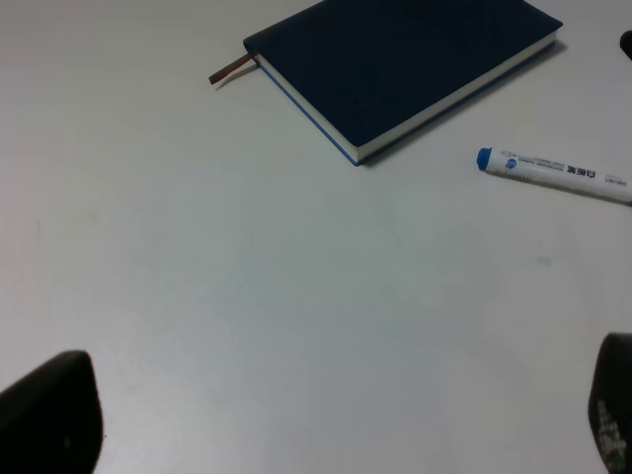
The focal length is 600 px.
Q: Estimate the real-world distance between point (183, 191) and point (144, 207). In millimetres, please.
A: approx. 30 mm
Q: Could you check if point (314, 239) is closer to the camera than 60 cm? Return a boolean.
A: true
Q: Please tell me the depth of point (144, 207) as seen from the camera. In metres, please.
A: approx. 0.432 m
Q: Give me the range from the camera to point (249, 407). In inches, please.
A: approx. 13.8 in
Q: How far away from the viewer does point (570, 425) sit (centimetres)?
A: approx. 34.1 cm
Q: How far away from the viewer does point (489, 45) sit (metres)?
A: approx. 0.484 m
